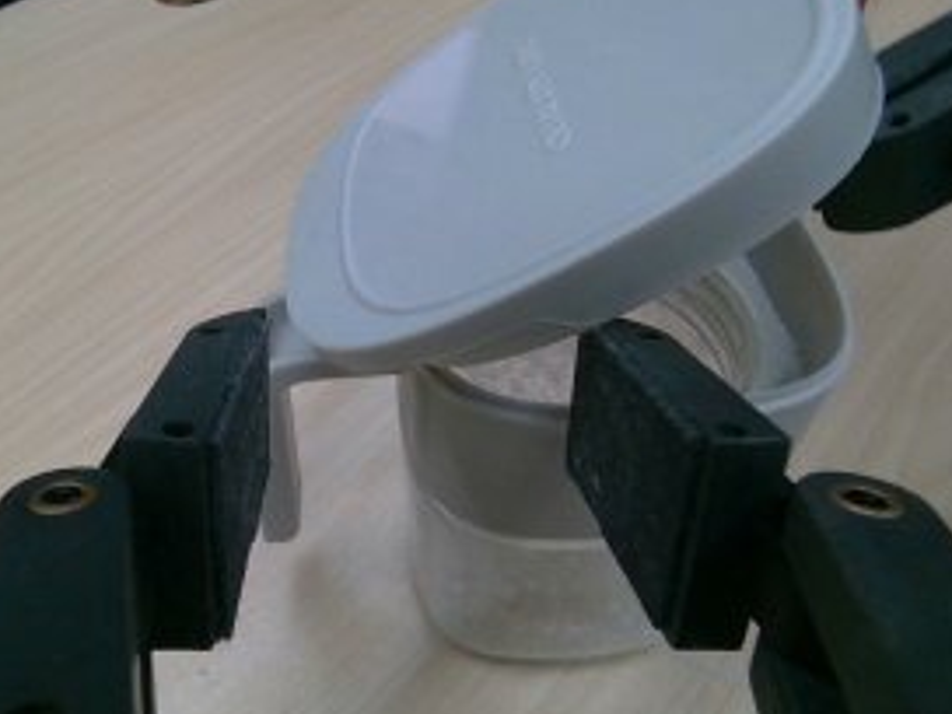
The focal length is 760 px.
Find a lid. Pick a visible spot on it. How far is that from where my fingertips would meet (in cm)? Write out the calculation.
Where the fingertips would meet: at (442, 388), depth ≈ 11.2 cm
Lid: at (628, 120), depth ≈ 10.3 cm
Forward = object depth − fingertip depth = 10.3 − 11.2 = -0.9 cm
Right of the fingertips ≈ 2.5 cm
Down from the fingertips ≈ -3.7 cm
Straight-line distance = √(forward² + right² + down²) = √((-0.9)² + 2.5² + (-3.7)²) = 4.6 cm
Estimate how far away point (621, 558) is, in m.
0.096
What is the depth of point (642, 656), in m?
0.191
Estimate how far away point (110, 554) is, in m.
0.065
